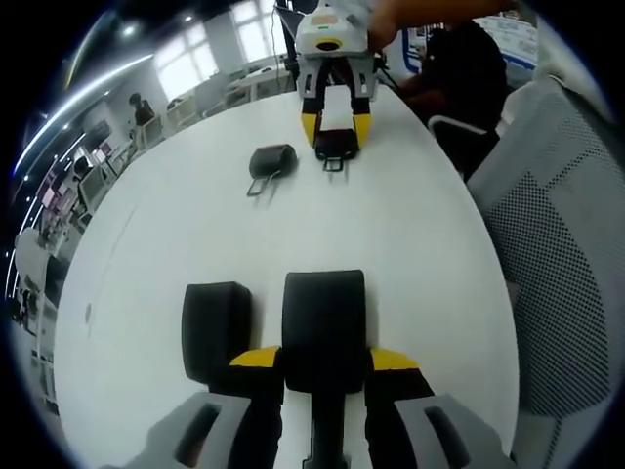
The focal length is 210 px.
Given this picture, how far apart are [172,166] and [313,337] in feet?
1.507

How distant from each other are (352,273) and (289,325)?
0.045m

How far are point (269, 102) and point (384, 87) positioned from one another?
0.323m

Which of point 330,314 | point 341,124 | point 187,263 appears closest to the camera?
point 330,314

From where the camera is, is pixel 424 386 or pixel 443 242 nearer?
pixel 424 386

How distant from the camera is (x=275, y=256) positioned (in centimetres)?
16.9

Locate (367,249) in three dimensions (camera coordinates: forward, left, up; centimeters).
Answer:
(16.1, -3.6, 0.1)

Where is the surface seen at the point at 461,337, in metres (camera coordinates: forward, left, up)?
(0.112, -0.097, -0.061)

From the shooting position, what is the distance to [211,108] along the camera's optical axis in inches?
63.44

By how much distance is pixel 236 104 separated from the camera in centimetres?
167.8

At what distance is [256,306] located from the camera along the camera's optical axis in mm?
147

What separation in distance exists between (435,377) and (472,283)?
78 mm

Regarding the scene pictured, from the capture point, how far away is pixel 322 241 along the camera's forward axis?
170 mm

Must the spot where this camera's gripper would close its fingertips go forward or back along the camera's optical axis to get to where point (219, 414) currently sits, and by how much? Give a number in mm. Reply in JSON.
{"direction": "back", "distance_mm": 70}

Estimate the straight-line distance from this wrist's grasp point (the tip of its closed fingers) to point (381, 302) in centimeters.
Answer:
4.9

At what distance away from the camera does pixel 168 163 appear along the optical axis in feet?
1.175

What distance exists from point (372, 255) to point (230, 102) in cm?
244.2

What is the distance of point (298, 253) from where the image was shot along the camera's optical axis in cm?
16.7

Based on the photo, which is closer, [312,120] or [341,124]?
[312,120]

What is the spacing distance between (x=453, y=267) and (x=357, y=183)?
0.405ft

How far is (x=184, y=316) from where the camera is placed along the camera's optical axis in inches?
4.52

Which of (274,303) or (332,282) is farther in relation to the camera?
(274,303)

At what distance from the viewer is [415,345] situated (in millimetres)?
117

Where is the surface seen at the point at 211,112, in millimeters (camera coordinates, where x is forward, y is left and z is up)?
(1636, 1195, 1485)

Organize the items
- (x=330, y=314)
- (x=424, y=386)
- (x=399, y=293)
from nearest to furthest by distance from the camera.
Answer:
(x=424, y=386) → (x=330, y=314) → (x=399, y=293)

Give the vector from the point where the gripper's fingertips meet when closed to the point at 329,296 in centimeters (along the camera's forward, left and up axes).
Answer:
(-0.6, 0.0, 3.4)

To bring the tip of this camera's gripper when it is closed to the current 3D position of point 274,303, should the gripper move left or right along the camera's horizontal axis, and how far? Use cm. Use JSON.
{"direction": "left", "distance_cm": 3.8}
